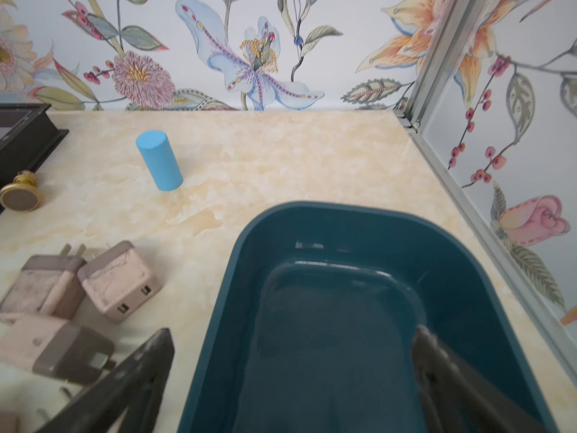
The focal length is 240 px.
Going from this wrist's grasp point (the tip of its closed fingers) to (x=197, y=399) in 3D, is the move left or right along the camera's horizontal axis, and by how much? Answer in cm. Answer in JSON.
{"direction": "left", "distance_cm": 4.2}

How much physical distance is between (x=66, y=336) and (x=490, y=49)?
1.650 ft

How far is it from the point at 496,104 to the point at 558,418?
0.308 meters

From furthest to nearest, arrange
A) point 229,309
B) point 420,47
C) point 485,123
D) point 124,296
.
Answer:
1. point 420,47
2. point 485,123
3. point 124,296
4. point 229,309

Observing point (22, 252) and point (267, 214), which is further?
point (22, 252)

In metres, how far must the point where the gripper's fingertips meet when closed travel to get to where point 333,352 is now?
0.104

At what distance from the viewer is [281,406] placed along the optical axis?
0.162 m

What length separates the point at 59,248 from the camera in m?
0.232

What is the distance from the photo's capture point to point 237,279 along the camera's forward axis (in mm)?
156

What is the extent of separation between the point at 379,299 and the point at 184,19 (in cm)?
41.3

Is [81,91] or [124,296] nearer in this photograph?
[124,296]

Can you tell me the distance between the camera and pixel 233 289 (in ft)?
0.489

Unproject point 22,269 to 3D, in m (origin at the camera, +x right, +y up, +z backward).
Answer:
(-0.201, -0.037, -0.188)

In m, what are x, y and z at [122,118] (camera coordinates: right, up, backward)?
(-0.258, 0.142, -0.382)

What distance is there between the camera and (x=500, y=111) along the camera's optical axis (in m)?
0.297

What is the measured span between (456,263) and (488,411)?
125mm

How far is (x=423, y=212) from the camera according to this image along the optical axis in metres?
0.284

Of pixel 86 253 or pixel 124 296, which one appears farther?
pixel 86 253

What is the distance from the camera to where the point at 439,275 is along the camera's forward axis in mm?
184

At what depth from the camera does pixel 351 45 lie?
369 millimetres

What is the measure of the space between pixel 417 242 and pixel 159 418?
0.693 ft

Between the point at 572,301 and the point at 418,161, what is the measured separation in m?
0.211

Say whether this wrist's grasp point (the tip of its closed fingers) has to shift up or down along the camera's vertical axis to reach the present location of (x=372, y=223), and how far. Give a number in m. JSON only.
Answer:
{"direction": "up", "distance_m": 0.044}

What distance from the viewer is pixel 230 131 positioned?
37.0 cm

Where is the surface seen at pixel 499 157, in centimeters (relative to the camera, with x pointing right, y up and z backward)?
(26.8, 7.0, -30.0)

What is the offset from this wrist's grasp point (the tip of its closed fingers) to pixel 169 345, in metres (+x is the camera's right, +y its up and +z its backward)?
(-0.049, 0.002, -0.001)

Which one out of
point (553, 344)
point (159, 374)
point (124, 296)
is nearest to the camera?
point (159, 374)
